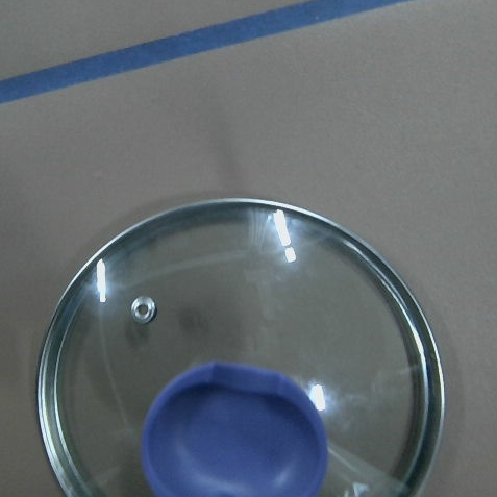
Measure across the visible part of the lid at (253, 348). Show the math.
Real size ~ 17.0 cm
Edges: (44, 348), (435, 348)
Apparent size = 435 - 44 = 391 px
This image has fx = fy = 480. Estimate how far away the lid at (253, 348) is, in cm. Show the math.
Depth = focal length * real size / apparent size = 480 * 17.0 / 391 = 20.9 cm
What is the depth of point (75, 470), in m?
0.22
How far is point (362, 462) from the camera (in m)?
0.21
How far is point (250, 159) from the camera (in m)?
0.21
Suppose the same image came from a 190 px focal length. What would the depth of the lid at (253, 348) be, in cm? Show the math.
Depth = focal length * real size / apparent size = 190 * 17.0 / 391 = 8.3 cm
